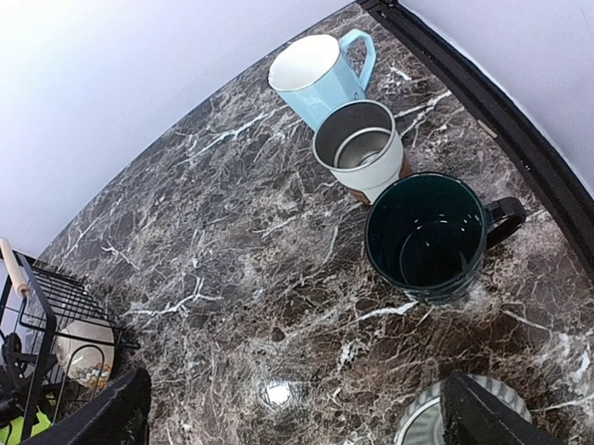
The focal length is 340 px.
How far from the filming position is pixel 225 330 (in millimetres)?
379

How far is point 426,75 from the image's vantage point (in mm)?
374

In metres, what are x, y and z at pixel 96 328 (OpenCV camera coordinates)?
(-0.293, 0.154, 0.423)

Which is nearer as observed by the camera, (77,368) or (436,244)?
(436,244)

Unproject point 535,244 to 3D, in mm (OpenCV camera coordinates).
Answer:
(209, 19, 248)

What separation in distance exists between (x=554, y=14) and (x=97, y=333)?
0.636 meters

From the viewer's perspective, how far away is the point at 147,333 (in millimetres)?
445

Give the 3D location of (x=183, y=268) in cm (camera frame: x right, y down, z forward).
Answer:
(-15.7, 6.4, 45.4)

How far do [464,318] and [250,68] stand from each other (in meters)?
0.526

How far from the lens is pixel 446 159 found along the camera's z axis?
322 millimetres

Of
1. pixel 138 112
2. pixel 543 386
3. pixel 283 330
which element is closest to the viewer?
pixel 543 386

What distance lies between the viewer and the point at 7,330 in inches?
27.38

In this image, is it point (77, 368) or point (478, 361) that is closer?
point (478, 361)

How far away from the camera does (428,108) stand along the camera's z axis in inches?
14.01

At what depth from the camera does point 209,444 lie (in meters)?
0.328

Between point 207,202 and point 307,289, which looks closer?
point 307,289

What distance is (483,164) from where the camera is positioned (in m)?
0.299

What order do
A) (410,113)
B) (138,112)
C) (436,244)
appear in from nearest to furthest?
(436,244), (410,113), (138,112)

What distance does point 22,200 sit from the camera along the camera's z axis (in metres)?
0.675

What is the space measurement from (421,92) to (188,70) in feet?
1.398

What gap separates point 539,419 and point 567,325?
8.0cm

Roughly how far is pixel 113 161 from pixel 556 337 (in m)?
0.818
